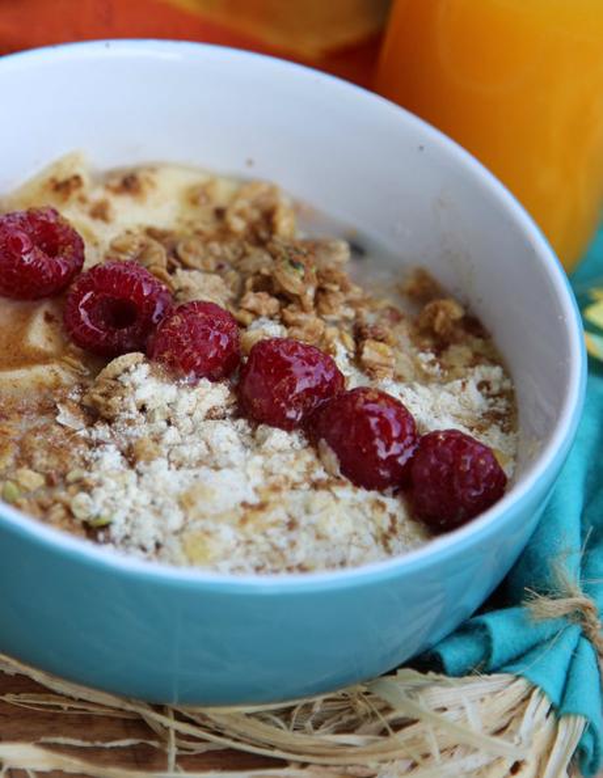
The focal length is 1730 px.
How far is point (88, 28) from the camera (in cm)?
45.1
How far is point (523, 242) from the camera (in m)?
0.35
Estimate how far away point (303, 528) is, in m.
0.30
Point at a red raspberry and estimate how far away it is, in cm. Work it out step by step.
Location: (114, 308)
Opposite edges: (66, 329), (165, 287)
Span in pixels = √((165 − 66)² + (329 − 287)²) = 108 px
Real span ≈ 2.1 cm
Distance from the camera = focal length × real span ÷ span in pixels = 1730 × 2.1 ÷ 108 = 33.6 cm
